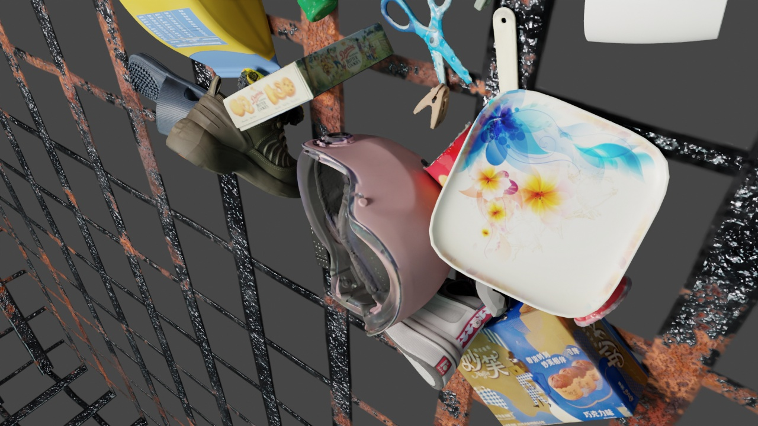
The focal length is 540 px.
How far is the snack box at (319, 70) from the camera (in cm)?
61.7
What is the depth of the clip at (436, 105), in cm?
60.3
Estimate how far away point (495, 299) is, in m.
0.533
